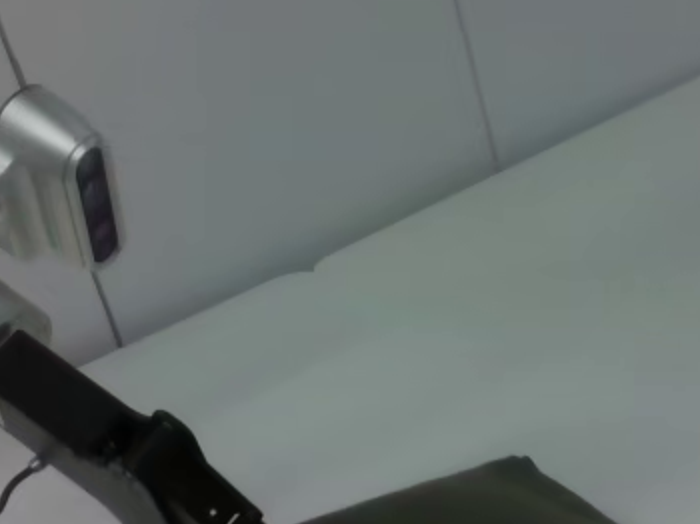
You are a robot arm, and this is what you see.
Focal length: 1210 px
Question: Is the surface at [609, 307] less than 170 centimeters away from where the picture was taken? (yes/no)
Answer: Yes

Question: What's the depth of the surface at [545, 267] in this frame (cm)?
Answer: Roughly 84.5 centimeters

Question: Which is further into the scene, the surface at [583, 183] or the surface at [631, 411]?
Answer: The surface at [583, 183]

Question: Please report the distance between the lens and the surface at [609, 367]. Give it in cm.
Answer: Roughly 66.8 centimeters

